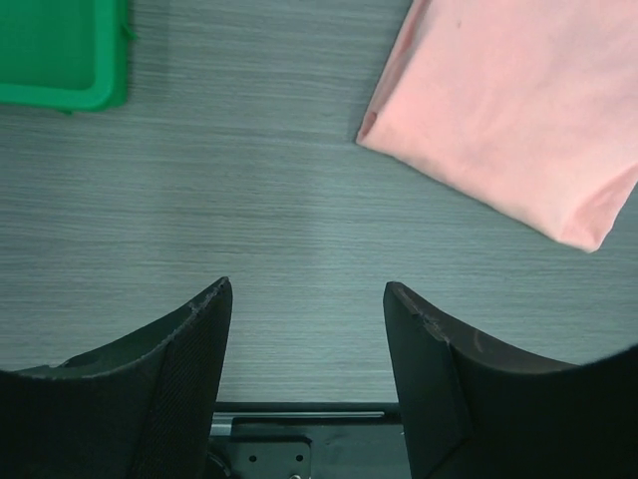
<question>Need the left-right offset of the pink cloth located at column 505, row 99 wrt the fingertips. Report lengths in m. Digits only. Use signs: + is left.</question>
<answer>-0.159</answer>
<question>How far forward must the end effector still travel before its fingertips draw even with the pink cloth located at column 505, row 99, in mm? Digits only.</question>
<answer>213</answer>
